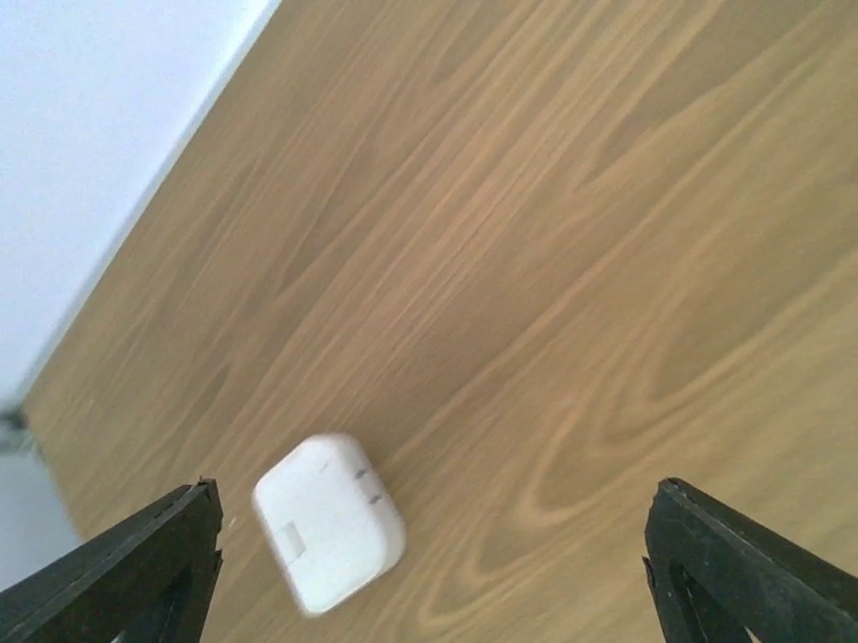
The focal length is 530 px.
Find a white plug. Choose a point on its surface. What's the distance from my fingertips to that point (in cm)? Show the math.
Where the fingertips would meet: pixel (431, 515), depth ≈ 9.5 cm
White plug: pixel (327, 520), depth ≈ 22.0 cm
Ahead = object depth − fingertip depth = 22.0 − 9.5 = 12.5 cm
Right of the fingertips ≈ -4.2 cm
Down from the fingertips ≈ 4.7 cm
Straight-line distance = √(ahead² + right² + down²) = √(12.5² + (-4.2)² + 4.7²) = 14.0 cm
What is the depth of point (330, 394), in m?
0.250
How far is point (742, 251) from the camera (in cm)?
18.0
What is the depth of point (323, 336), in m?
0.256
